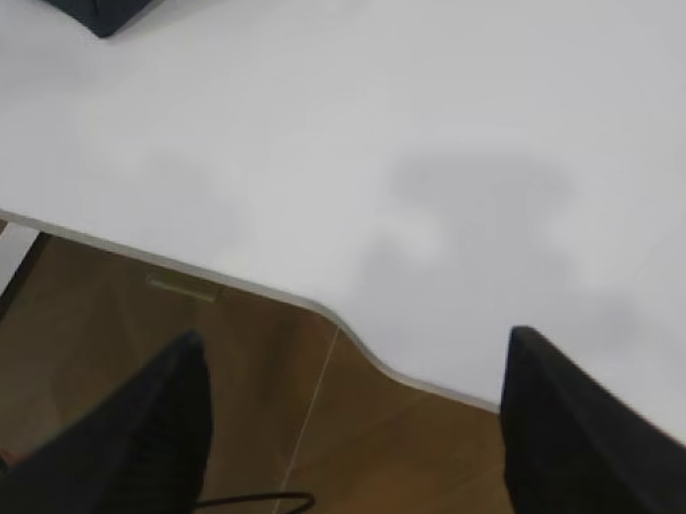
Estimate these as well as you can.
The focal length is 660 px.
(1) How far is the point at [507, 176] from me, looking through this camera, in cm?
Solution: 38.8 centimetres
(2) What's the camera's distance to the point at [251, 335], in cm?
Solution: 110.4 centimetres
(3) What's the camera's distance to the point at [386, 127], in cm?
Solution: 40.5 centimetres
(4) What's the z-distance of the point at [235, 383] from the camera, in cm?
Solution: 107.0 centimetres
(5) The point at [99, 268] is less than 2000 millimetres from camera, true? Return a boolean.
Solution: True
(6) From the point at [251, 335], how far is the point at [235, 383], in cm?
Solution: 8.3 centimetres
